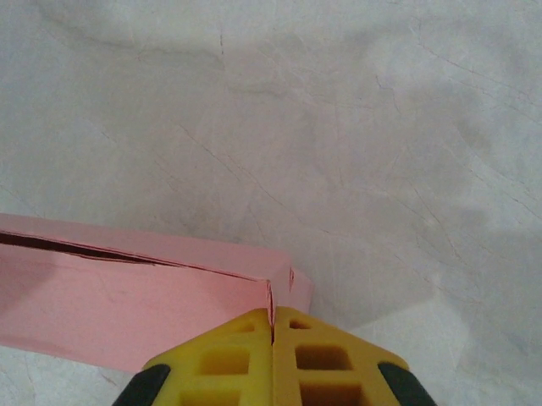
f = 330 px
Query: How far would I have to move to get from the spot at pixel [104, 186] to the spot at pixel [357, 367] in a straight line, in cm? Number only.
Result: 23.7
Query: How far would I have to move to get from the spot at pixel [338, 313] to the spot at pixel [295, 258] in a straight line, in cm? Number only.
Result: 4.2
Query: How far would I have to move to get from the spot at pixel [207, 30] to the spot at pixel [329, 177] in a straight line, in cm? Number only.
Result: 15.1
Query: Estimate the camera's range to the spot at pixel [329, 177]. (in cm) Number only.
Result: 21.9
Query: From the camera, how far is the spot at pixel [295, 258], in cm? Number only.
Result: 21.3
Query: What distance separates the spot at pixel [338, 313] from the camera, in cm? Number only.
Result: 20.2
